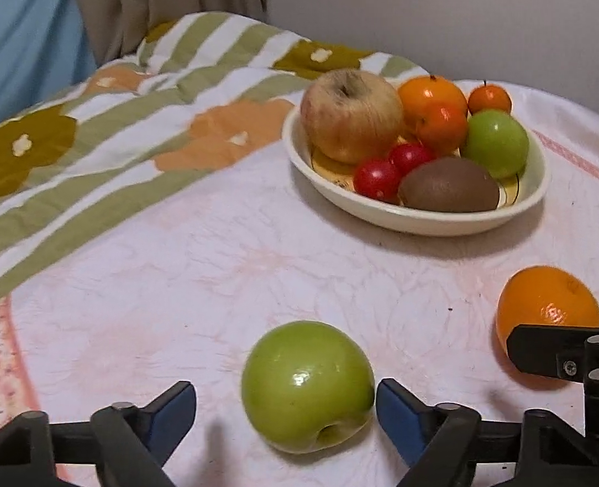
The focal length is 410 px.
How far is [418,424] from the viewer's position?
0.104 m

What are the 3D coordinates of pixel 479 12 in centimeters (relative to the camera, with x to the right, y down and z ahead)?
(43.6, -57.7, 82.7)

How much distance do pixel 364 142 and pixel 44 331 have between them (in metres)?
0.240

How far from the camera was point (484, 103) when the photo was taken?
29.4 cm

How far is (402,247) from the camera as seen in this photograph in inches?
9.82

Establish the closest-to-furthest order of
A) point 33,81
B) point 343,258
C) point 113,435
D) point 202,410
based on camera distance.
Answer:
point 113,435 → point 202,410 → point 343,258 → point 33,81

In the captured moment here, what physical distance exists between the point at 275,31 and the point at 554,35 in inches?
27.46

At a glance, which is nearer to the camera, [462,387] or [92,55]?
[462,387]

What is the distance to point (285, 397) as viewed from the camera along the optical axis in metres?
0.140

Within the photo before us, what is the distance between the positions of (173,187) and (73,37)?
3.255 ft

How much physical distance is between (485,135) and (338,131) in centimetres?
10.6

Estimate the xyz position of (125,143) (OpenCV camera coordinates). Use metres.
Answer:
(-0.315, -0.190, 0.693)

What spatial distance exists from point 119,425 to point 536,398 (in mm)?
189

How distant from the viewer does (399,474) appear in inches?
6.06

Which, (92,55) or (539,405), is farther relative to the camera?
(92,55)

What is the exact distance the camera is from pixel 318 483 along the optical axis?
15.4 cm

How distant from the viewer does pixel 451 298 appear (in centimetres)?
22.1

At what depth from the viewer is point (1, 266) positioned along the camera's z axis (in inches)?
20.84

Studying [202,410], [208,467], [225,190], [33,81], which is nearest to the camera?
[208,467]

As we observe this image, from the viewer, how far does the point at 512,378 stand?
182 mm

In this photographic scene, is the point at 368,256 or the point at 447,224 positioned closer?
the point at 447,224

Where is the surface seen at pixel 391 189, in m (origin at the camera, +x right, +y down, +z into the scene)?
(0.058, -0.035, 0.256)

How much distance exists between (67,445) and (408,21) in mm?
1188
